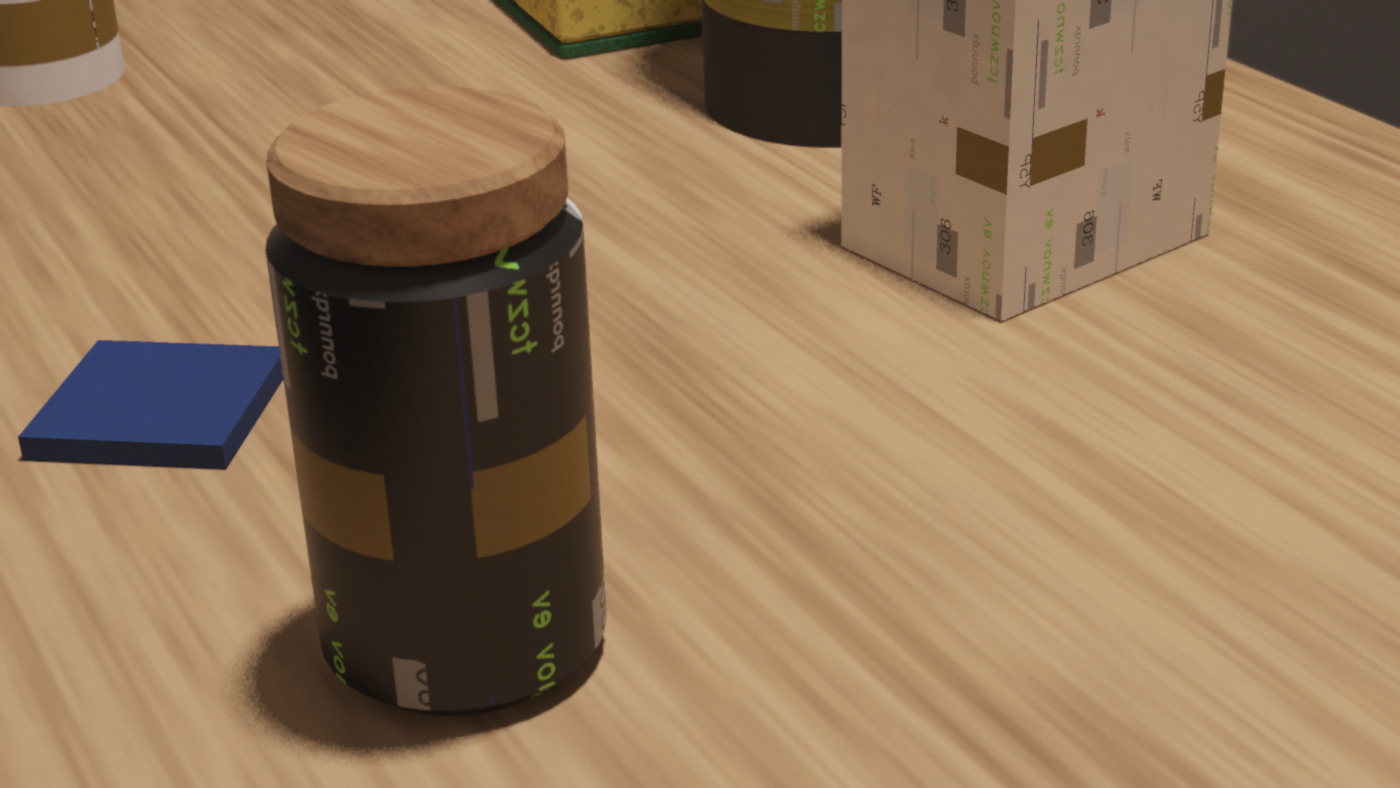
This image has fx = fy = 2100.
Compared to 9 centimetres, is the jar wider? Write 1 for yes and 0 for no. 0
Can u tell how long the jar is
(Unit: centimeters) 12.5 centimetres.
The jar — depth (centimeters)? 38.8 centimetres.
